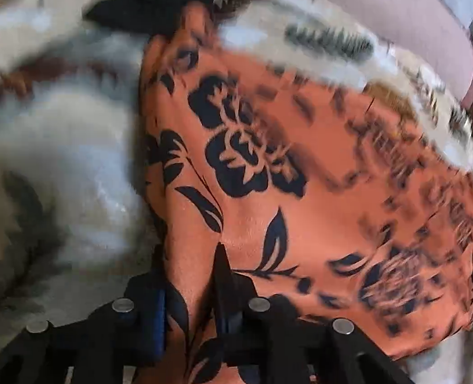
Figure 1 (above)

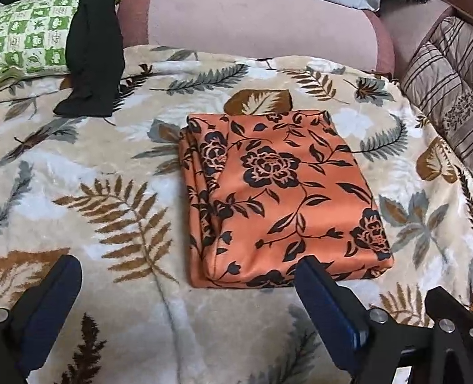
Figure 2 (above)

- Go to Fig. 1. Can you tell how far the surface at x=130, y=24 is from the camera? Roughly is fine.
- 18 centimetres
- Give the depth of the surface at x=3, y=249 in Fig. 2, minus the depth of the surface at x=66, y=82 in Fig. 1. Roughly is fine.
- 11 centimetres
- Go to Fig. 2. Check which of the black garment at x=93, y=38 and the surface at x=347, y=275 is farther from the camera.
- the black garment at x=93, y=38
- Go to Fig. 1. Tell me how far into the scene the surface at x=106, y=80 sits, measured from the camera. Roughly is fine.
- 14 centimetres
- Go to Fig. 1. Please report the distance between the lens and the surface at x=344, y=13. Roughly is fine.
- 37 centimetres
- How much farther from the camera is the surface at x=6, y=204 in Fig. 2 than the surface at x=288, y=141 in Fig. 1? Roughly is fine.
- 10 centimetres
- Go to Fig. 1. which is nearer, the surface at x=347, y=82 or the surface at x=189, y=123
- the surface at x=189, y=123
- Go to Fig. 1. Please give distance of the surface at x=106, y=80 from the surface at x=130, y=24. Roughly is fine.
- 8 centimetres
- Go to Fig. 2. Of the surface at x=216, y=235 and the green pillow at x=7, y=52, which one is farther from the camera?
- the green pillow at x=7, y=52
